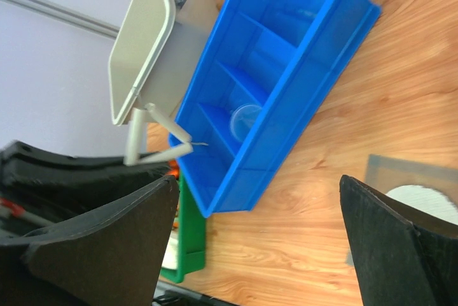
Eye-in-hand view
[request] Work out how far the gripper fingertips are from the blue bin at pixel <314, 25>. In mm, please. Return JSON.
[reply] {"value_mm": 203}
